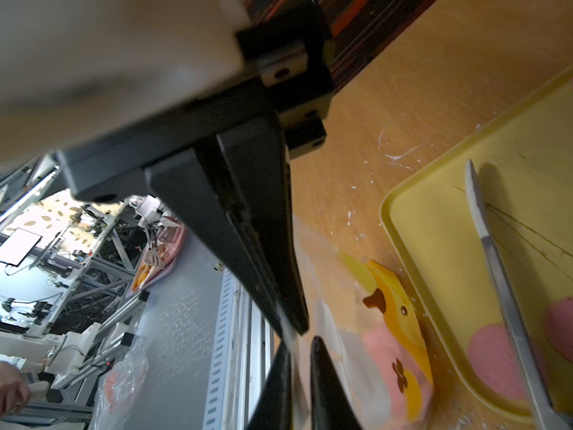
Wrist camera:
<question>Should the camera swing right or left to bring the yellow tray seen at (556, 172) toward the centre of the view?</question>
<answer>right</answer>
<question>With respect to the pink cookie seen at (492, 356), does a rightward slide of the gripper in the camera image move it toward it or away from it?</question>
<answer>toward it</answer>
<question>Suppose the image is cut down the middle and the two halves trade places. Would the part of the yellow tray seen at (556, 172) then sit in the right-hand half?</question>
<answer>no</answer>
